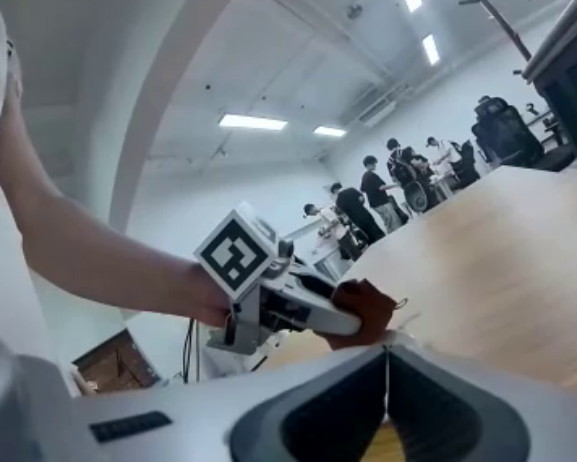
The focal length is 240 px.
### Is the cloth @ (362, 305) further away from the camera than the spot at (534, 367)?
yes

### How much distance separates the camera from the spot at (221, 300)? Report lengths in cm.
27.4 centimeters from the camera.

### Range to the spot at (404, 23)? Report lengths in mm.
Estimated at 3011 millimeters.

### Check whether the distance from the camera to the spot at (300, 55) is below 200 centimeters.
no

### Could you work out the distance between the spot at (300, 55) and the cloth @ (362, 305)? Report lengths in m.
Looks like 3.761 meters.

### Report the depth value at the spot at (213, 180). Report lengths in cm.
402.9 centimeters, roughly.

